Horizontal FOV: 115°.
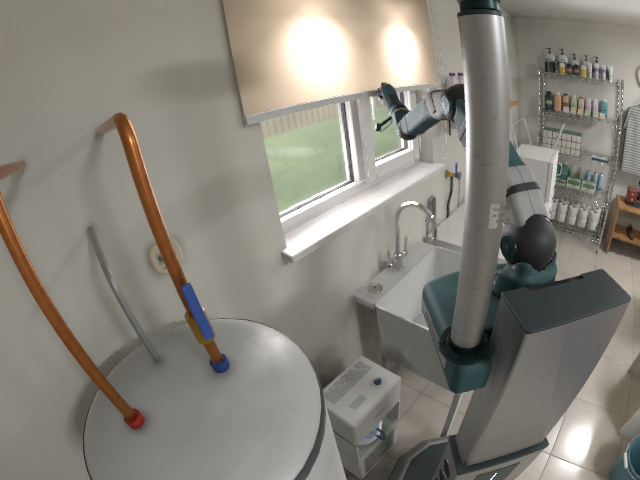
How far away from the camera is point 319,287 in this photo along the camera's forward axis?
4.009ft

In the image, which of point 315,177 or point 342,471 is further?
point 315,177

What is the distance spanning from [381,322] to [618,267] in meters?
2.920

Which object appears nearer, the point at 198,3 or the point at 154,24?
the point at 154,24

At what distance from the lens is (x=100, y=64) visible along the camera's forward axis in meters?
0.511

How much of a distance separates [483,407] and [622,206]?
3.261 meters

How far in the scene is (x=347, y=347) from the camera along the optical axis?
148.9 centimetres

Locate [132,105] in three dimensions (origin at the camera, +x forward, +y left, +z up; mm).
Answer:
(598, 430, 308)

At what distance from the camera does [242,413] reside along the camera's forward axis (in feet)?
1.501

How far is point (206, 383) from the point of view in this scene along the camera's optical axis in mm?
519

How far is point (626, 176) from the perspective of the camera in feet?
7.354

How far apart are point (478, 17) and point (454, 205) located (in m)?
1.918

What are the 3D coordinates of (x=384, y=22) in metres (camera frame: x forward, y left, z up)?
(1.075, -0.264, 0.890)

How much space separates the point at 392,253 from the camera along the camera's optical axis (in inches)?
61.09

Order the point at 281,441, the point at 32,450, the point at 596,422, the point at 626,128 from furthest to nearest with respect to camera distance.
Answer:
the point at 626,128 > the point at 596,422 > the point at 32,450 > the point at 281,441

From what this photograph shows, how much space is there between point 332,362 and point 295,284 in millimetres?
542

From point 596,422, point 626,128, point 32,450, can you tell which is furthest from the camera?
point 626,128

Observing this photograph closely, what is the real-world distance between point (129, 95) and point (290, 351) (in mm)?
666

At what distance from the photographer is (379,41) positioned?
1.082 meters

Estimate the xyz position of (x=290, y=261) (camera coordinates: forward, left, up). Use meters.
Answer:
(1.014, 0.094, -0.069)

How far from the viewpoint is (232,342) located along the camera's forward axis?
61.0 cm

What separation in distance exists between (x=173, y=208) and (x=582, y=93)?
3.764m

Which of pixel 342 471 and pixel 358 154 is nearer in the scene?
pixel 342 471
